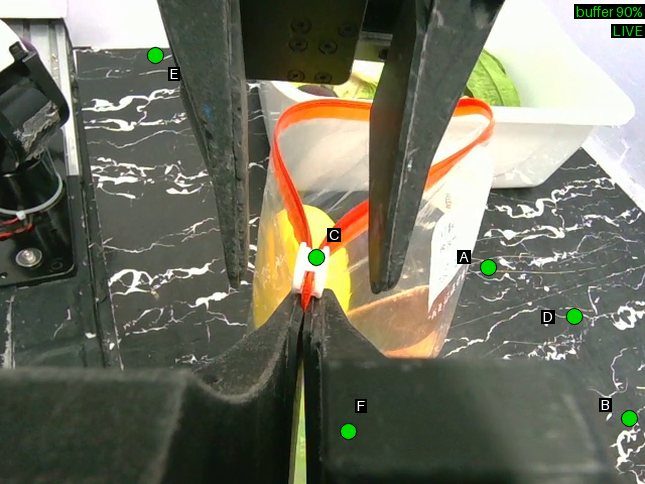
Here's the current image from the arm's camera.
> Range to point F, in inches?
1.2 inches
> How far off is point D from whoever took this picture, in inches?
18.8 inches
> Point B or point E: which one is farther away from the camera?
Point E
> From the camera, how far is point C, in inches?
5.1 inches
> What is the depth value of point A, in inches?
19.5 inches
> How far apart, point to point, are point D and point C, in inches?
17.9 inches
